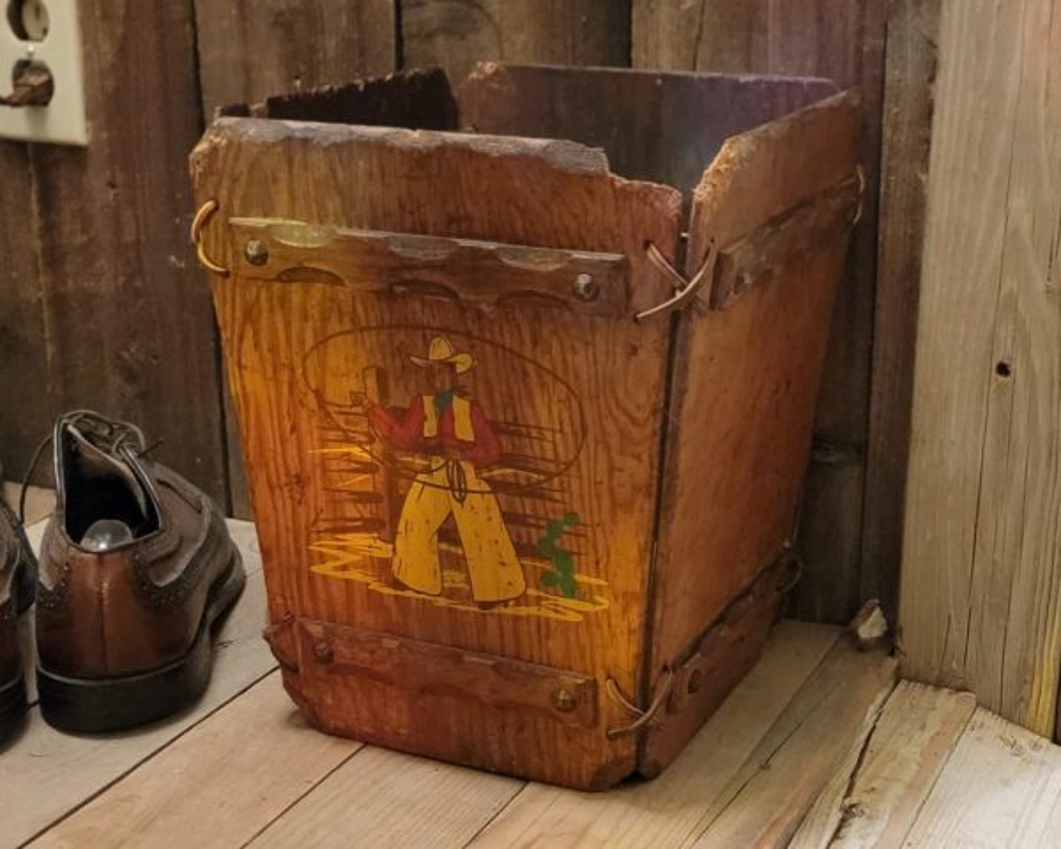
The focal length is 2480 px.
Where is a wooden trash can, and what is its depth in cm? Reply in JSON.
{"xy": [526, 393], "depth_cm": 110.4}
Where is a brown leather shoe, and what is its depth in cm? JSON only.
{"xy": [126, 584], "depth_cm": 119.0}
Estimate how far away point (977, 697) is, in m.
1.269
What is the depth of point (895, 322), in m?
1.269
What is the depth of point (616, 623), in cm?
113.2
